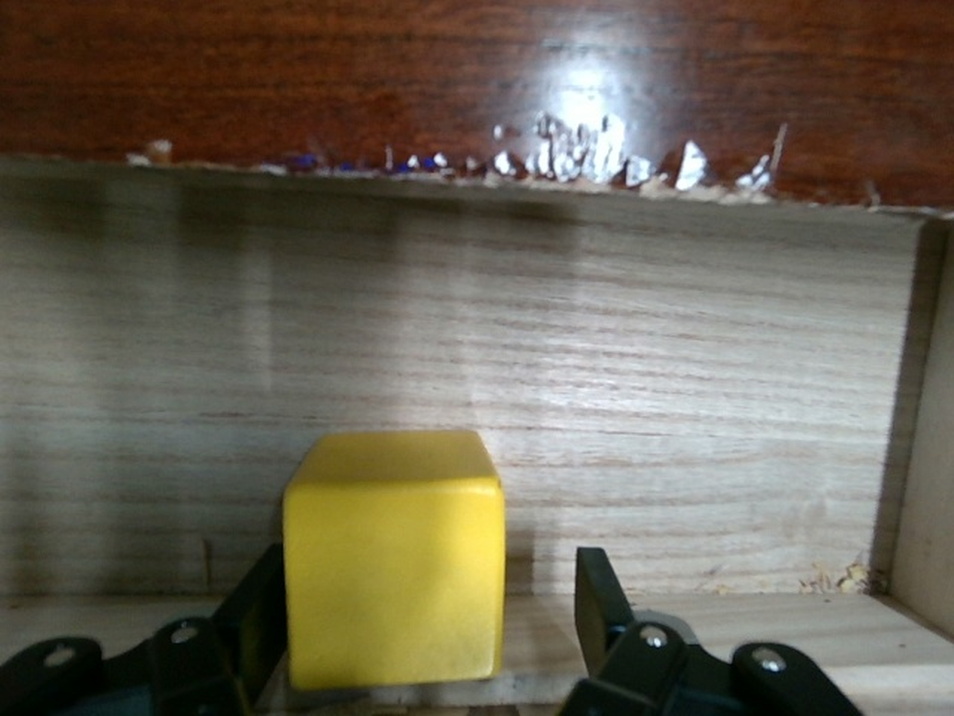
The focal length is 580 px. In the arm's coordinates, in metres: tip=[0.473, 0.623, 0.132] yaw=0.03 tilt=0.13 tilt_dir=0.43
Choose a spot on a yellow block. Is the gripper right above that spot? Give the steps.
Yellow block: at (395, 575)
Going straight down, the gripper lands at: (442, 570)
Gap right in the picture ≈ -0.013 m
Gap up in the picture ≈ 0.015 m
Picture right, in the arm's axes = (cos(yaw), sin(yaw)) = (cos(0.03), sin(0.03)) = (1.000, 0.030)
Picture up, in the arm's axes = (-sin(yaw), cos(yaw)) = (-0.030, 1.000)
Move = gap right · picture right + gap up · picture up = -0.013 · (1.000, 0.030) + 0.015 · (-0.030, 1.000) = (-0.013, 0.015) m
Goal = tip + move = (0.473, 0.623) + (-0.013, 0.015) = (0.460, 0.638) m
Distance to move = √((-0.013)² + 0.015²) = 0.01985 m
Lined up (within 0.02 m)? 0.01985 < 0.02, so yes
